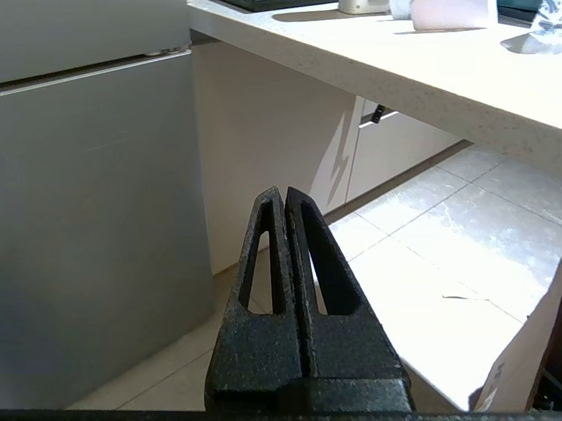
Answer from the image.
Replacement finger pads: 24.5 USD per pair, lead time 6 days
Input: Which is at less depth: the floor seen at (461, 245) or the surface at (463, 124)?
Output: surface at (463, 124)
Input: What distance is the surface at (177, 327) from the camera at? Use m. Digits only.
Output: 1.019
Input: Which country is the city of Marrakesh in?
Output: Morocco
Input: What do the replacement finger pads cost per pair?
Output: They cost 24.5 USD per pair.
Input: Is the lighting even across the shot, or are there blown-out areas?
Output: Uneven, with blown-out bright patches
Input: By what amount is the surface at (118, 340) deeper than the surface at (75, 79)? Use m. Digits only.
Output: 0.350
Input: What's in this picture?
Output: A black two-finger gripper points into a kitchen-like space with a grey metallic appliance, pale cabinets, a light countertop and a tiled floor.
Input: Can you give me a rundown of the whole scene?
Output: A black gripper with two slotted fingers sits in the lower middle, with its tips together. To the left is a grey metallic appliance, and a pale speckled countertop with a few items on it runs across the upper right. Below and behind it are off-white cabinets and a tiled floor with strong light falling on it.
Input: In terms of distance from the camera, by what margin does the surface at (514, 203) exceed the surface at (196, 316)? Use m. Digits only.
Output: 0.707
